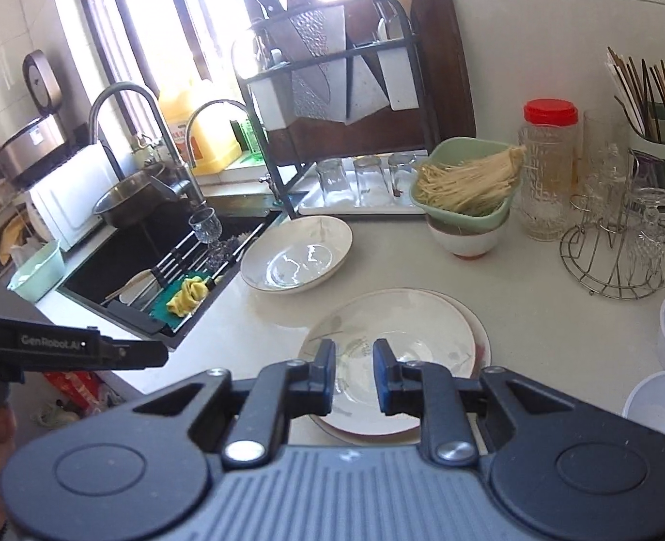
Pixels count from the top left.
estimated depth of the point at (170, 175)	101.0 centimeters
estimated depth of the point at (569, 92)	44.0 centimeters
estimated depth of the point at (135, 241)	106.8 centimeters
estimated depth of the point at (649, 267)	33.7 centimeters
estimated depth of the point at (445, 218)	41.7 centimeters
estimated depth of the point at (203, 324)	52.6 centimeters
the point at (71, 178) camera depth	92.8 centimeters
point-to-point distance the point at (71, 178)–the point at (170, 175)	37.1 centimeters
